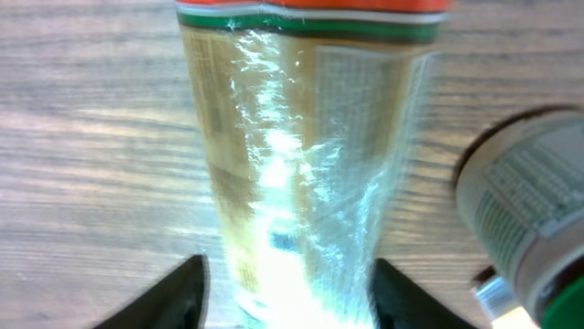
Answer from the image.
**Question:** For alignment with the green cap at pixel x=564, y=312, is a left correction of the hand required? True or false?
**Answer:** False.

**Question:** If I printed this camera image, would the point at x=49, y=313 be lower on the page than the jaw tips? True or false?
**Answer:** True.

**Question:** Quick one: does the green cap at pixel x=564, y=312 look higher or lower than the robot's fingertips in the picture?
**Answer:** Lower.

